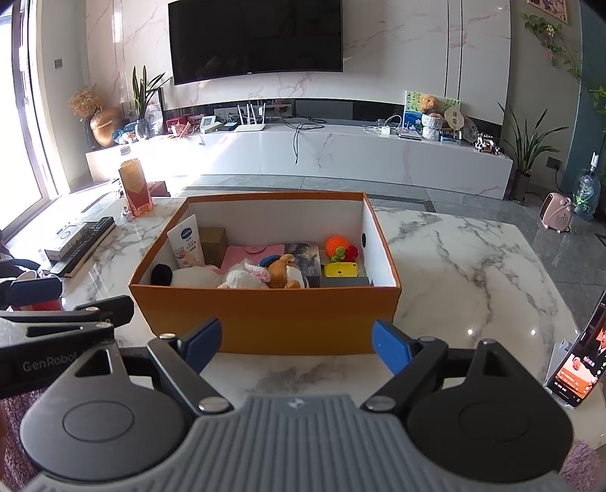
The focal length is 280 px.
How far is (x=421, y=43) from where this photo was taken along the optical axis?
130.6 centimetres

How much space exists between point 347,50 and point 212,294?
1.83 m

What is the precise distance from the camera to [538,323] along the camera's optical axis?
33.7cm

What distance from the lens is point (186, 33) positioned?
139.1cm

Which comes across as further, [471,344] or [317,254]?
[317,254]

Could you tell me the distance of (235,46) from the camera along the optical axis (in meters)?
1.45

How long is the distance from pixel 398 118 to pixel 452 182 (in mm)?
575

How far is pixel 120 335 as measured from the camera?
1.160ft

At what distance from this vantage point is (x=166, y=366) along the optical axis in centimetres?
6.9

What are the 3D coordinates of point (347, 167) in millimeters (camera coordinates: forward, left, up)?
(1715, -304, 556)

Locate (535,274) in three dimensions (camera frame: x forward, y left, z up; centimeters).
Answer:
(43.0, -48.5, -4.0)

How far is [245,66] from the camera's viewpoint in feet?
5.04

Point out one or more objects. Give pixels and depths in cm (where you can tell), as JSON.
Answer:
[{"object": "stand", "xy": [558, 358]}, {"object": "yellow toy", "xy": [341, 270], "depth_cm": 43.1}, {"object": "drink bottle", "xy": [135, 189], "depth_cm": 60.3}, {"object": "white tube", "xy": [186, 244], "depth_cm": 38.8}, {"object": "marble table", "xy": [474, 273], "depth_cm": 44.4}, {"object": "knitted orange toy", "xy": [335, 246], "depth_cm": 45.4}]

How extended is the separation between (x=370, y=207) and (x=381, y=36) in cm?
167.4

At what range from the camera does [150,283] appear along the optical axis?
0.32 metres

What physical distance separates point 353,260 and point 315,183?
1334 mm

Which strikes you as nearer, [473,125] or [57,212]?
[473,125]

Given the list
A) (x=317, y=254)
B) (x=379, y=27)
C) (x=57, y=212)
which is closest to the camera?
(x=317, y=254)
